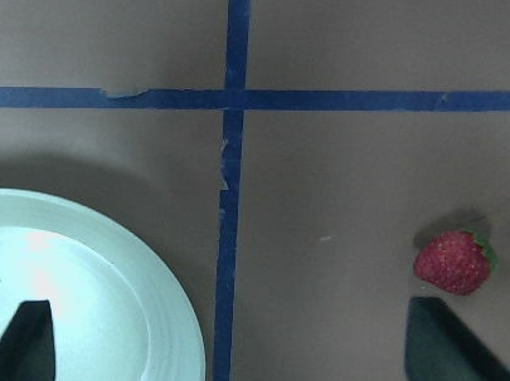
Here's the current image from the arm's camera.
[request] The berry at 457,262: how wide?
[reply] 3.2 cm
